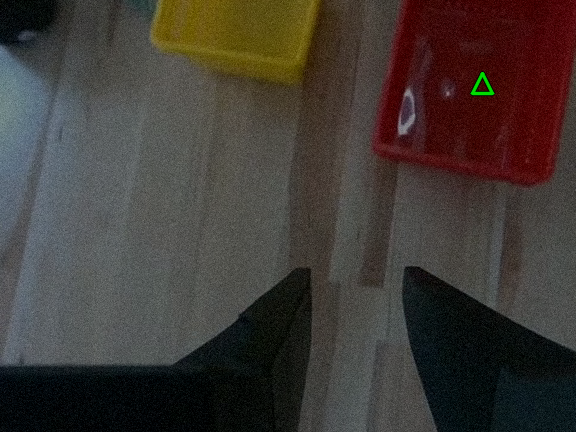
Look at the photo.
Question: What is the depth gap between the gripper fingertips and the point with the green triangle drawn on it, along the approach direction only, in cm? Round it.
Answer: 24

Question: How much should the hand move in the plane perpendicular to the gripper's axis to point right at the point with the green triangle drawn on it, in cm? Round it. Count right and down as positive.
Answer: 12, -5

